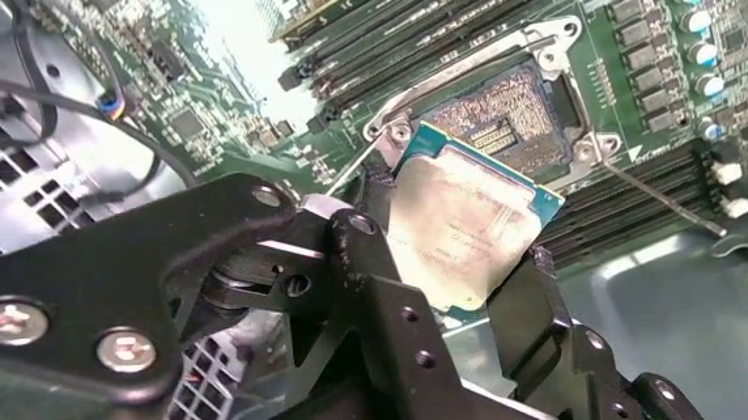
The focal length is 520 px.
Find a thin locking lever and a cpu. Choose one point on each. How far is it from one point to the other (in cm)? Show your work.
Thin locking lever: pixel (661, 202), depth: about 25.3 cm
Cpu: pixel (462, 233), depth: about 14.3 cm
Gap in the image plane: about 10.9 cm
Depth gap = 25.3 - 14.3 = 11.0 cm
Distance = sqrt(gap in the image plane^2 + depth gap^2) = sqrt(10.9^2 + 11.0^2) = 15.5 cm
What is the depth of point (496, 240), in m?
0.14
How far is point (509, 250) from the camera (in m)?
0.15
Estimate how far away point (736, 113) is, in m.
0.23
